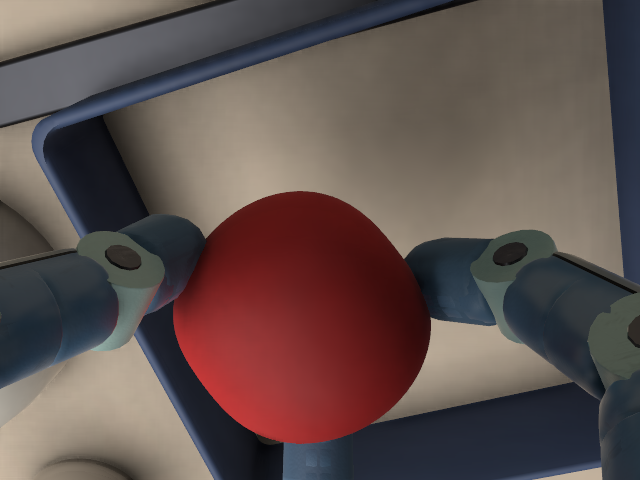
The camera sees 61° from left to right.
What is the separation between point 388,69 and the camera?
183 millimetres

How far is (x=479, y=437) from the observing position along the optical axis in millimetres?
228

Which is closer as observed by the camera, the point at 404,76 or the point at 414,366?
the point at 414,366

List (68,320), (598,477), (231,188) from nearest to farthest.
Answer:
1. (68,320)
2. (231,188)
3. (598,477)

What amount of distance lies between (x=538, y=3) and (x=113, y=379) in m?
0.227

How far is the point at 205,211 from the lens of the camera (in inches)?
8.17

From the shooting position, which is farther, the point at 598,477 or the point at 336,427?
the point at 598,477

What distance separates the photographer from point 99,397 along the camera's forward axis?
0.250 m

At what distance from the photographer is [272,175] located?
20.0cm

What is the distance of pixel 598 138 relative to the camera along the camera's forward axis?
19.1 centimetres

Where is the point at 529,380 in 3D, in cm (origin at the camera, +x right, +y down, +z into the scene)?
(9.3, 6.2, 23.9)

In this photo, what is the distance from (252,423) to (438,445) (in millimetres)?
142

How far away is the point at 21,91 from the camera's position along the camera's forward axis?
17.7 centimetres

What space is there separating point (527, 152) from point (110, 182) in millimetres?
148

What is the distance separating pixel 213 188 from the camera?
0.203 m

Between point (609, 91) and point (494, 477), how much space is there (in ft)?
0.486

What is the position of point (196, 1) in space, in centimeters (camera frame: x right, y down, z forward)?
(-4.0, -7.7, 17.5)

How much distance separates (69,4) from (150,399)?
16.8 cm

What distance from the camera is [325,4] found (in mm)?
163

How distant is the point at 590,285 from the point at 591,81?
12.5 centimetres

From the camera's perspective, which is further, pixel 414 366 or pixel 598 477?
pixel 598 477

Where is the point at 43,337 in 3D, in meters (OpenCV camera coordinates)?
(-0.041, 0.014, 0.080)

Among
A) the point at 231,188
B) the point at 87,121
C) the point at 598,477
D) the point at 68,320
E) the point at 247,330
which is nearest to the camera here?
the point at 68,320
